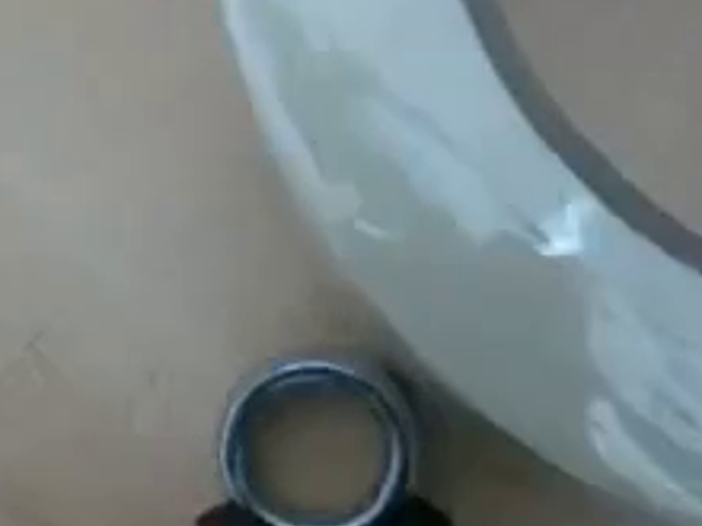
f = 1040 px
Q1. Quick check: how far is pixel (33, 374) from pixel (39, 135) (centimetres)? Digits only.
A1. 2.1

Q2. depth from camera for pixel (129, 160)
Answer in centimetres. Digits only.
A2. 9.1

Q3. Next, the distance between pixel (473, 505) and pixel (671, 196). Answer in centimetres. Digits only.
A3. 3.2

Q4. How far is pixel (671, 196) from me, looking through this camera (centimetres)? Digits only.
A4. 9.5

